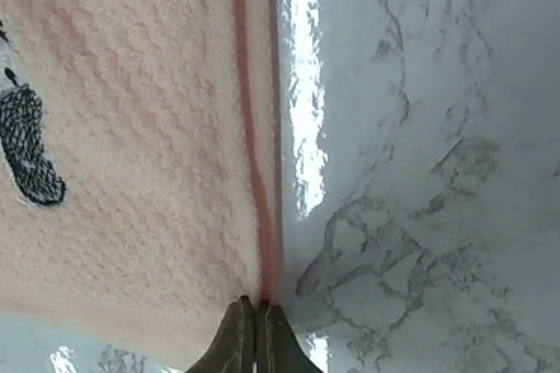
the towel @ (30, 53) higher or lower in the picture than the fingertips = higher
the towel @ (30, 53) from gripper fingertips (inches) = 3.3
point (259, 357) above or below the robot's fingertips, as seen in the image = below
